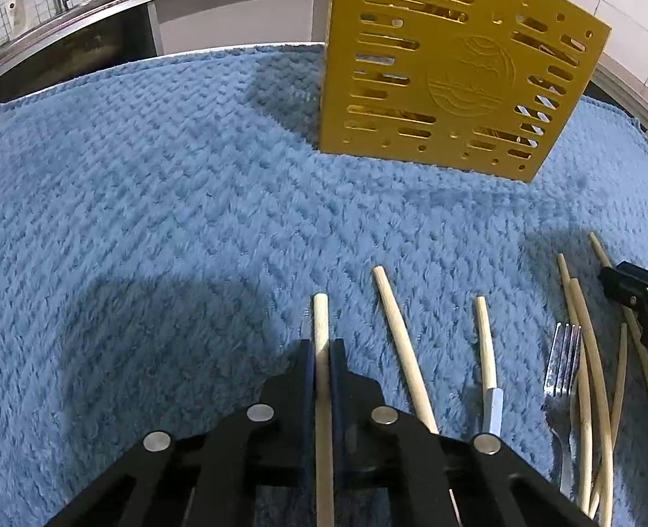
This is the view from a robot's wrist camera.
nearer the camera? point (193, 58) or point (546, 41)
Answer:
Point (546, 41).
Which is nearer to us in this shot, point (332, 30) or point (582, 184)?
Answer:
Point (332, 30).
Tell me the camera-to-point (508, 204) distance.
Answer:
17.8 cm.
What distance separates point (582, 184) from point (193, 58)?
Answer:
36.0 cm.
